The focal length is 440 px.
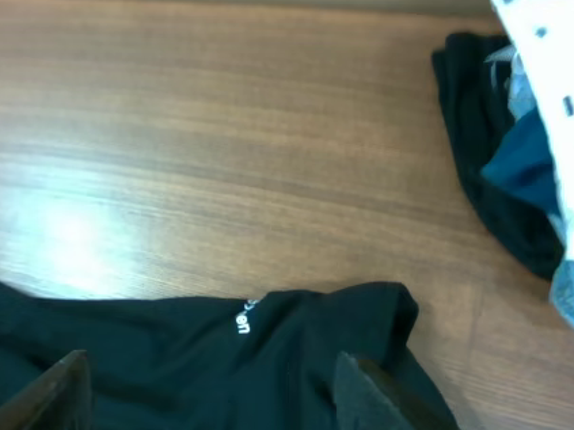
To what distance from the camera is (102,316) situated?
0.40 metres

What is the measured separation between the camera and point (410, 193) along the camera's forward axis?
1.439 feet

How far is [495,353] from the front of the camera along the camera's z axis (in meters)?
0.39

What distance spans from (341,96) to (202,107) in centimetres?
15.1

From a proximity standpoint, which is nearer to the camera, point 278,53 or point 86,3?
point 278,53

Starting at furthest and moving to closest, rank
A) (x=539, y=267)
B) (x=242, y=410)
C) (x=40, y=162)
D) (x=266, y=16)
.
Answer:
(x=266, y=16), (x=40, y=162), (x=539, y=267), (x=242, y=410)

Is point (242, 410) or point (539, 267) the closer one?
point (242, 410)

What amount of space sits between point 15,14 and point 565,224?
676 mm

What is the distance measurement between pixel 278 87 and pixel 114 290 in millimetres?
279

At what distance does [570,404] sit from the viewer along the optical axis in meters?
0.37

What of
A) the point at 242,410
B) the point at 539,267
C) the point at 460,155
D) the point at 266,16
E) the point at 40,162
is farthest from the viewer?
the point at 266,16

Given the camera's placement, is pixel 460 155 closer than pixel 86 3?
Yes

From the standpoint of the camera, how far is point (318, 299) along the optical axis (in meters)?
0.38

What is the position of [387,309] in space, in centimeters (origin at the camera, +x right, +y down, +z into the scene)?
(7.6, 7.4, 35.6)

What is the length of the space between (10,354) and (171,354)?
0.15 meters

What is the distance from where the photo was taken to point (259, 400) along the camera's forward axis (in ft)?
1.15

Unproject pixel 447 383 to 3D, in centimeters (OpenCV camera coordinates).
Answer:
(13.0, 13.8, 38.4)

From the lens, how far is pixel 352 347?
0.34 m

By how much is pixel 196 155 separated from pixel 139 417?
0.26m

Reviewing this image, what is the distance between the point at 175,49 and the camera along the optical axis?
51.6cm

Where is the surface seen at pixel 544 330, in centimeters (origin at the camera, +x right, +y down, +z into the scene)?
(20.9, 9.5, 39.3)

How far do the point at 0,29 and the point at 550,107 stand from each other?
2.102 feet

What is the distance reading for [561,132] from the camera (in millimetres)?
320
